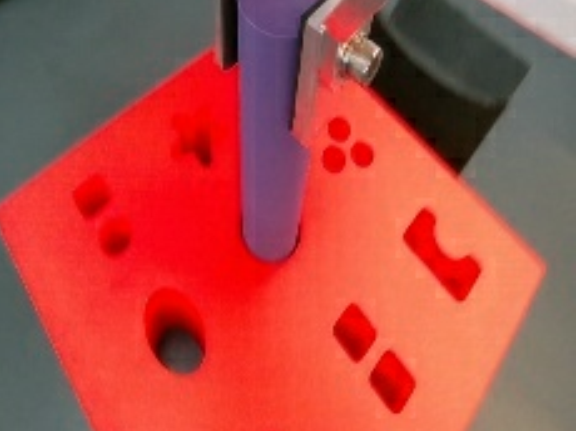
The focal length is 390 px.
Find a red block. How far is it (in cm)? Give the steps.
Pixel: (376, 347)
Edges: (96, 430), (447, 172)
Apparent span = √((447 − 96)² + (430 − 172)²) = 436 px
Real span ≈ 22.5 cm
Depth = focal length × real span / apparent span = 390 × 22.5 / 436 = 20.1 cm
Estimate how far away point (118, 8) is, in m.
0.367
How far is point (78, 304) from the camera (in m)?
0.197
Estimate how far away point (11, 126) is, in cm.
30.1
